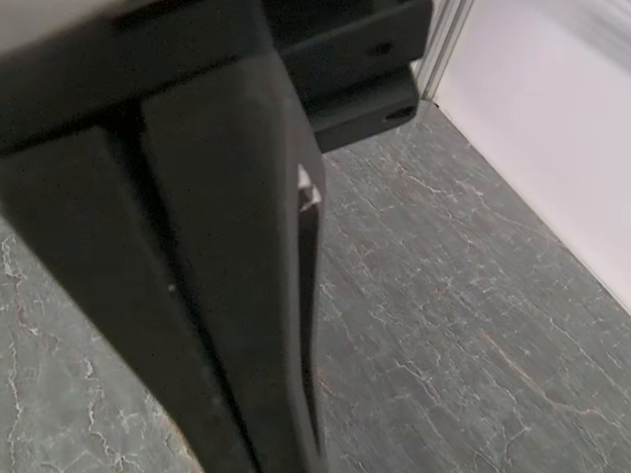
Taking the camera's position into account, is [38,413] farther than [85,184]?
Yes

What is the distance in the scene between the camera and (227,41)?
0.267 feet

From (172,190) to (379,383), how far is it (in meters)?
0.340

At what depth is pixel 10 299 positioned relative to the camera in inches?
14.35

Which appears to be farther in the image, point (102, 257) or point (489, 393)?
point (489, 393)

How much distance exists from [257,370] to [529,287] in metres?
0.507

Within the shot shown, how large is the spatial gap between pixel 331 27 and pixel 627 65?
0.622 meters

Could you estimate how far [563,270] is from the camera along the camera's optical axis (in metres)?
0.593

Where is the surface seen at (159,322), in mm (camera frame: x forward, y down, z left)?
(89, 13, 24)

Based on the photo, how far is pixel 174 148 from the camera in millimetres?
83

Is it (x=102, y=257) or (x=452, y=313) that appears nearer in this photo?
(x=102, y=257)

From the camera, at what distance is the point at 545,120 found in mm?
696

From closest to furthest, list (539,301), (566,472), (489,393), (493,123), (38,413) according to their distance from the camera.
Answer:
(38,413)
(566,472)
(489,393)
(539,301)
(493,123)

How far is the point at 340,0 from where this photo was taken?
0.323 ft

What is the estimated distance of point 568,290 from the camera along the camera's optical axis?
566 mm

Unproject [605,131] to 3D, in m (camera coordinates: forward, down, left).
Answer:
(0.630, -0.107, -0.318)

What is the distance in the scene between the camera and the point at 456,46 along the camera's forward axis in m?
0.834

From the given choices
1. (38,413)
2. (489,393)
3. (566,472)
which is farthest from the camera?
(489,393)

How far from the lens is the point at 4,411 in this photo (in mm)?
308

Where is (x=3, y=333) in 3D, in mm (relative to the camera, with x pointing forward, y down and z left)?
(344, 56, 189)

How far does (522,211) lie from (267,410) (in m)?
0.626

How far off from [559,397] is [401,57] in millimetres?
402
